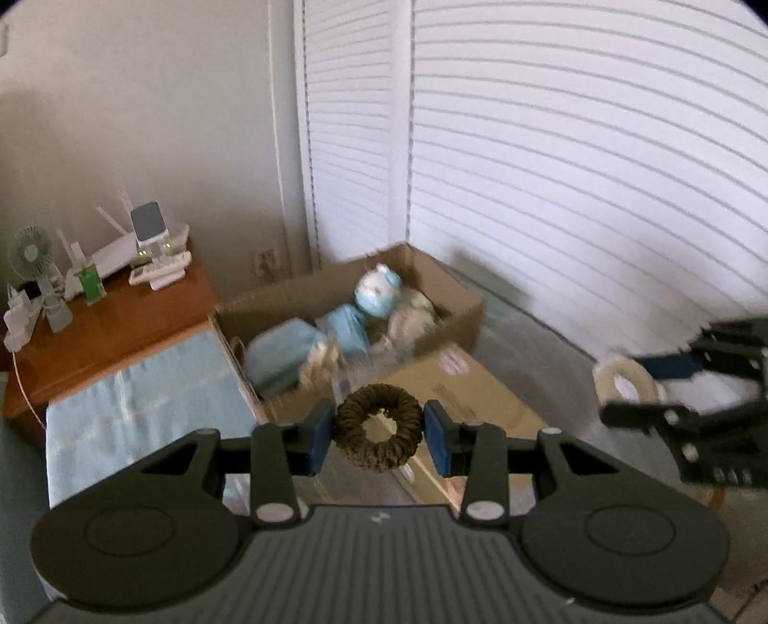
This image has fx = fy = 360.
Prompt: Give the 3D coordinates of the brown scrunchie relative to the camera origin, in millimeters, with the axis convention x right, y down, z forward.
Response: (-3, 50, 128)

